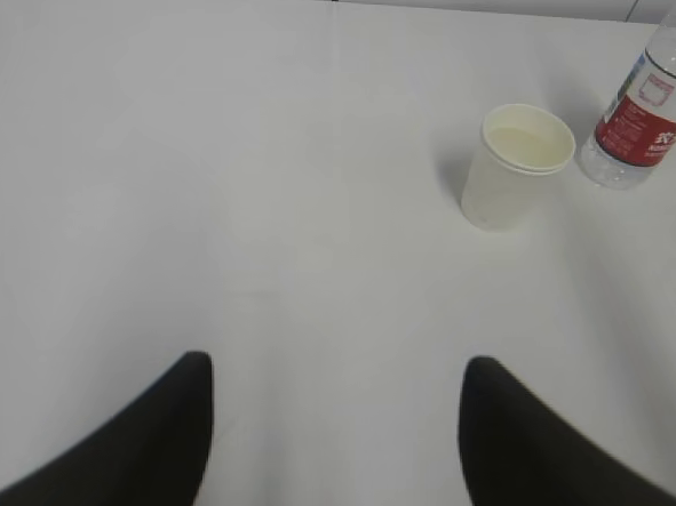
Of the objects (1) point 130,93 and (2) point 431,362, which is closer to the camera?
(2) point 431,362

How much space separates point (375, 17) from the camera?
0.657 meters

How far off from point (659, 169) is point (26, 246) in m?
0.550

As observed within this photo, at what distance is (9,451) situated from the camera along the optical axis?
31.9 centimetres

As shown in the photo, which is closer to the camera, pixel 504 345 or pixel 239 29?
pixel 504 345

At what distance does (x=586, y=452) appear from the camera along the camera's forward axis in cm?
8.5

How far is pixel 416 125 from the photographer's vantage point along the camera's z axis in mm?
543

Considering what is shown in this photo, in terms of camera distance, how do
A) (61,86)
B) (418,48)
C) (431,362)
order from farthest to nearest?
(418,48) > (61,86) > (431,362)

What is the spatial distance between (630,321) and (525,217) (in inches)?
4.25

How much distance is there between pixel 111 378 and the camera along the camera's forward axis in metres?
0.352

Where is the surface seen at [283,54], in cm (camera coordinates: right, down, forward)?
(-5.8, -21.0, 58.8)

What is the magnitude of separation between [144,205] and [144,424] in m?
0.377

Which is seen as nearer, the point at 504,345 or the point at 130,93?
the point at 504,345

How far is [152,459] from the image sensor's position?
0.084 metres

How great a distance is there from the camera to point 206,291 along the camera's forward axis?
39.8 centimetres

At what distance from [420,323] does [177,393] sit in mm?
318

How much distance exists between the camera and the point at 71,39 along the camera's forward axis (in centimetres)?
55.7

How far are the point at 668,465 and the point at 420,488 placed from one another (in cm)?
15.9

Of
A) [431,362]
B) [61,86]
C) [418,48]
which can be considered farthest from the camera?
[418,48]

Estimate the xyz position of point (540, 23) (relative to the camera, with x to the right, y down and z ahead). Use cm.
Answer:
(25.1, -28.5, 69.5)

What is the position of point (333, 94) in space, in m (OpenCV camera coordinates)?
(-0.005, -0.159, 0.558)

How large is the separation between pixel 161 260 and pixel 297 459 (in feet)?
0.565

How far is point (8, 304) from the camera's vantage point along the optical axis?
0.373 metres
